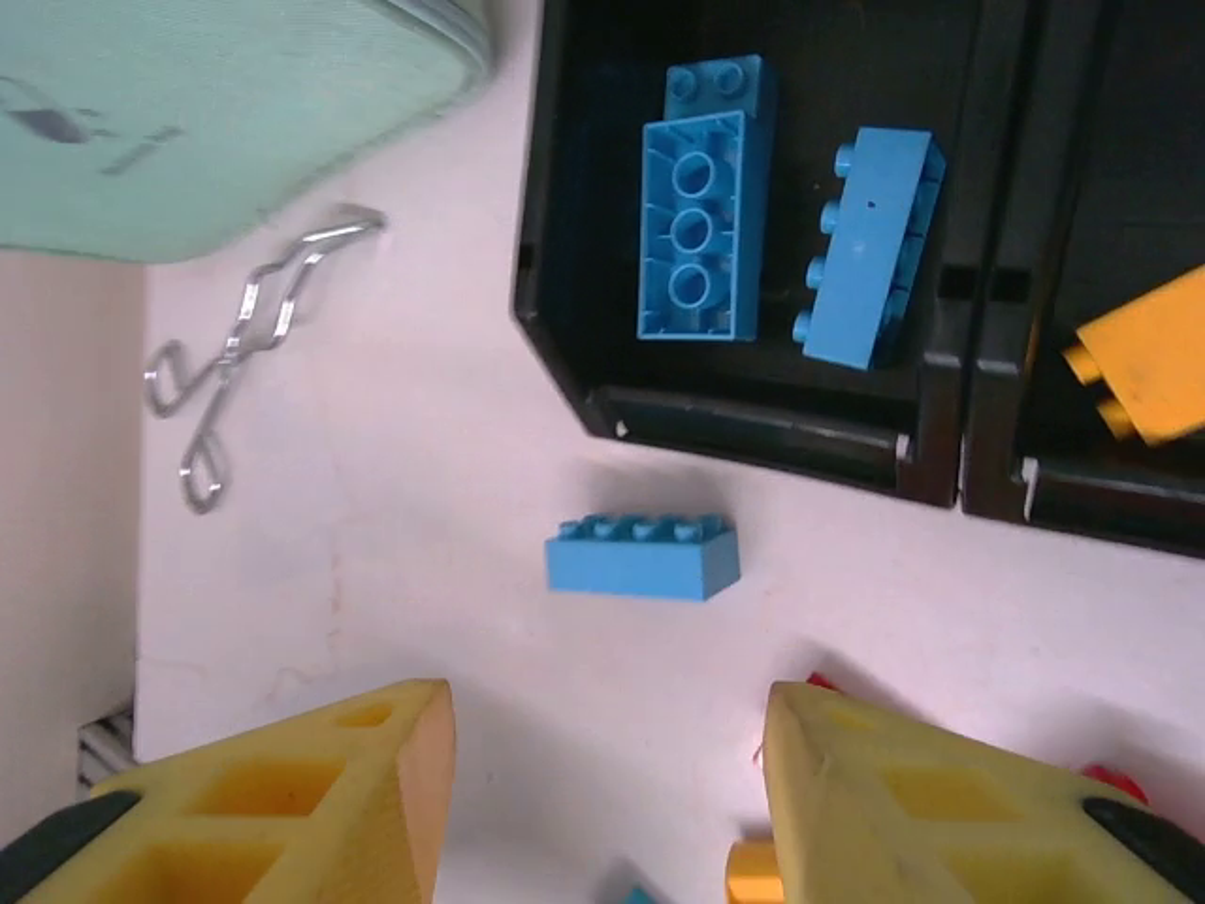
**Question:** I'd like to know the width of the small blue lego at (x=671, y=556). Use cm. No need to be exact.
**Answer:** 3 cm.

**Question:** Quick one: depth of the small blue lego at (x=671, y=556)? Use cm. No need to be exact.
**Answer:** 25 cm.

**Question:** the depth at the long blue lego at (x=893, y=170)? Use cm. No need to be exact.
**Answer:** 20 cm.

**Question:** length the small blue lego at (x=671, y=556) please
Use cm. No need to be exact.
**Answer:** 7 cm.

